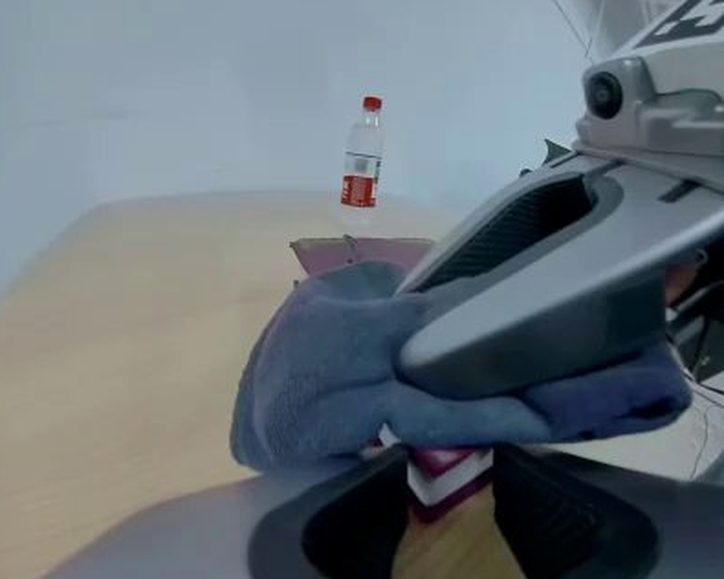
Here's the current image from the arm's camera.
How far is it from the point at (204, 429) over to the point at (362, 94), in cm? 108.4 centimetres
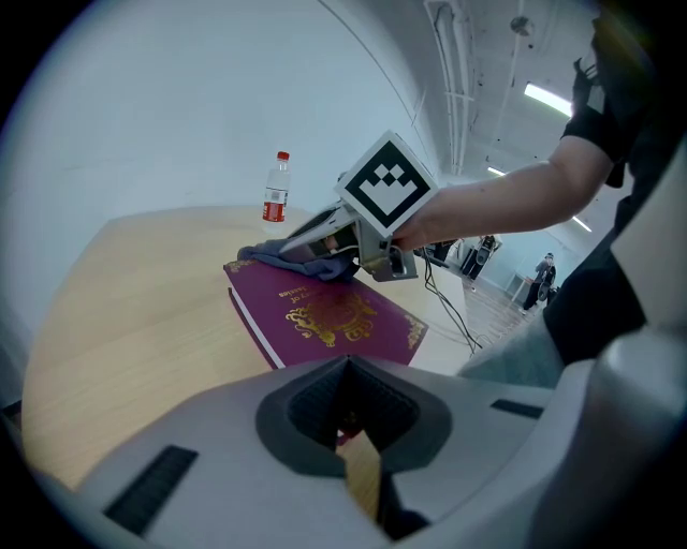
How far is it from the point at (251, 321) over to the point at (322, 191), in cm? 127.3 centimetres
